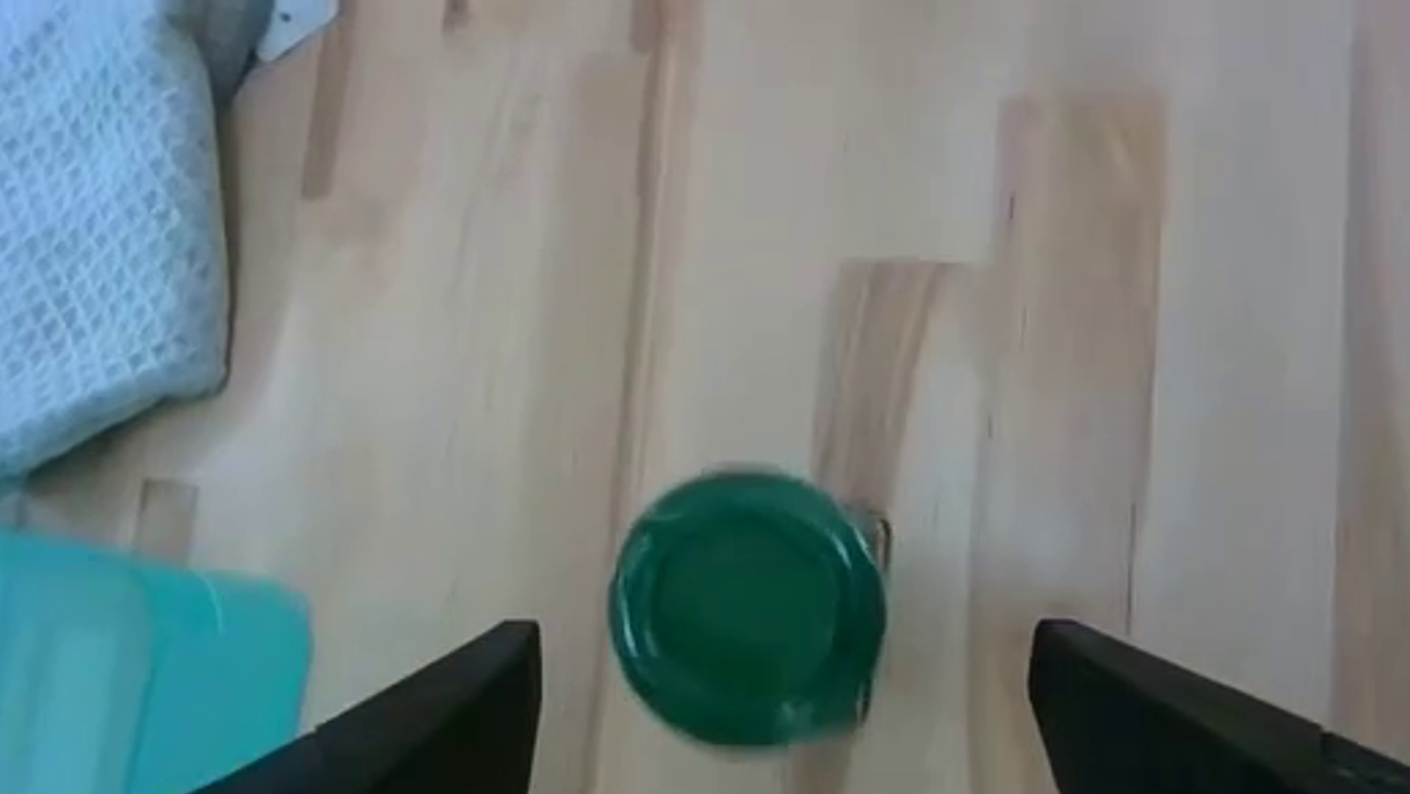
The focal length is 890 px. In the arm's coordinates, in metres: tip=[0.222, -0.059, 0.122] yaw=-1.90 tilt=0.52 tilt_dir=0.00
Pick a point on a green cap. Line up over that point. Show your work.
Green cap: pixel (746, 609)
Spot straight below the gripper: (809, 651)
Gap right in the picture ≈ -0.010 m
Gap up in the picture ≈ 0.006 m
Picture right, in the arm's axes = (cos(yaw), sin(yaw)) = (cos(-1.90), sin(-1.90)) = (-0.323, -0.946)
Picture up, in the arm's axes = (-sin(yaw), cos(yaw)) = (0.946, -0.323)
Move = gap right × picture right + gap up × picture up = -0.010 × (-0.323, -0.946) + 0.006 × (0.946, -0.323) = (0.009, 0.008) m
New position = tip + move = (0.222, -0.059) + (0.009, 0.008) = (0.231, -0.051) m
Length of the move = √(0.009² + 0.008²) = 0.012 m
Lined up to begin with (within 0.02 m)? 0.012 < 0.02, so yes
